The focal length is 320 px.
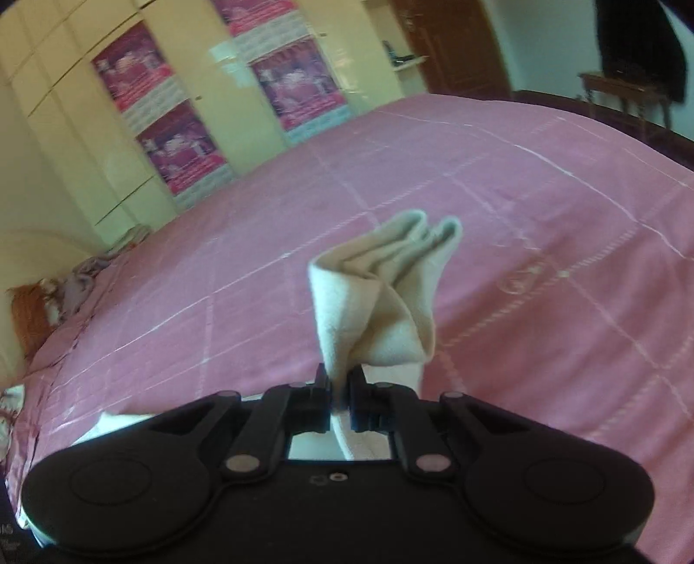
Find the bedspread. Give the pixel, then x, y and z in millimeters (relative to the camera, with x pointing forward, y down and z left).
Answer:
[542, 269], at (278, -26, -201)

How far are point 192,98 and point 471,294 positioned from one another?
1.76m

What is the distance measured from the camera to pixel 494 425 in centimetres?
7.4

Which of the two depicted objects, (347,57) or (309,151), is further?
(347,57)

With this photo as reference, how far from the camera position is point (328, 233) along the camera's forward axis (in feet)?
1.64

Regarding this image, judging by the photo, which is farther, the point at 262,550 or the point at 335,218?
the point at 335,218

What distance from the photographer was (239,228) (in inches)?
27.88

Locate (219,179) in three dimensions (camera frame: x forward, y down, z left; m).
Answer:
(1.670, -0.661, 0.690)

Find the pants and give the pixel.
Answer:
(382,304)

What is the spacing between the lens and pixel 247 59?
4.331ft

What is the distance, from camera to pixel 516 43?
1.64 m

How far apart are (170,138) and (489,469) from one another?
6.356 ft

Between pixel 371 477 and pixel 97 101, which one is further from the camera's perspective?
pixel 97 101

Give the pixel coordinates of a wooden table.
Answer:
(625,98)

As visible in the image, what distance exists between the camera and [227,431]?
0.08 metres

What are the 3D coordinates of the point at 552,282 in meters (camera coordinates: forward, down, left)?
(0.262, -0.013, -0.202)

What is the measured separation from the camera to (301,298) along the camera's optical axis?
418mm

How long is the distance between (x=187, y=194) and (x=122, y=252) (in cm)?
53.5

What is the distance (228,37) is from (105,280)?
1351 mm

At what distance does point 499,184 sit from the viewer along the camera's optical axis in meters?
0.40
